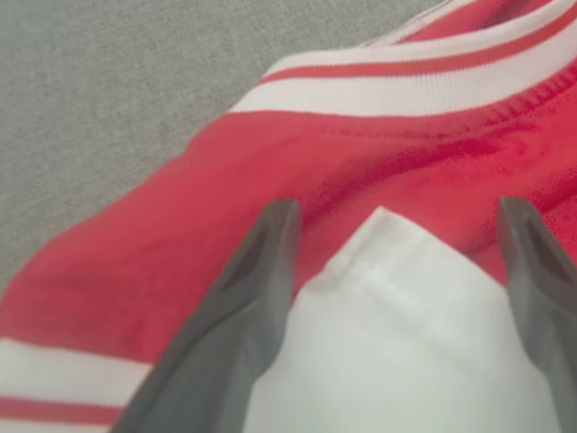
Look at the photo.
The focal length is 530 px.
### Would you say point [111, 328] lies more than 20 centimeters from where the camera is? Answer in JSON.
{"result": false}

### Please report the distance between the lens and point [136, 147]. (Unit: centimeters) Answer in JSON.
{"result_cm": 16.3}

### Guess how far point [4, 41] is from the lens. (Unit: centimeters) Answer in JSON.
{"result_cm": 20.7}

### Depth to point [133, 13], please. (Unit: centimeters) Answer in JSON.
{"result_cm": 19.4}

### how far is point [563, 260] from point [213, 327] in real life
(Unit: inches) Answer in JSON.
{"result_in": 2.1}

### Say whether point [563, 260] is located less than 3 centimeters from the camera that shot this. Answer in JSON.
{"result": false}

